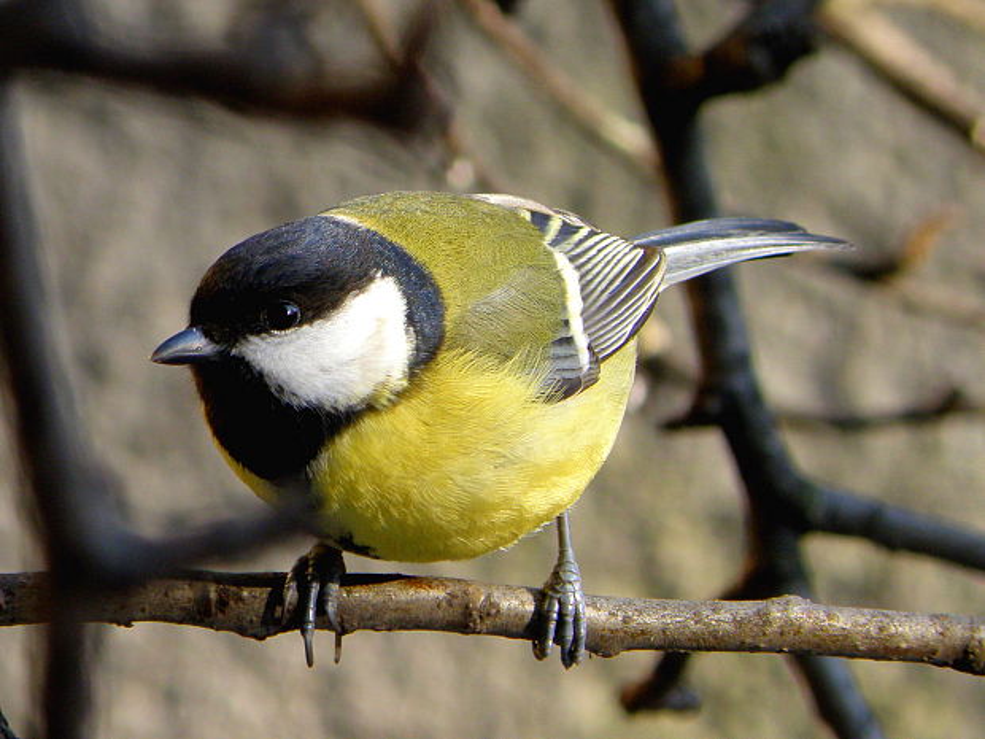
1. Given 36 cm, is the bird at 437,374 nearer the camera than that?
Yep.
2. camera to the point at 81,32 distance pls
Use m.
Roughly 0.142 m.
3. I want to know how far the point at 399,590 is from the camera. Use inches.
Roughly 9.9 in.
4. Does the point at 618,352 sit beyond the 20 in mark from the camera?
Nope.
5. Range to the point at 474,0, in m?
Roughly 0.333 m.
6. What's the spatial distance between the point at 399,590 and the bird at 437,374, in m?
Roughly 0.034 m.
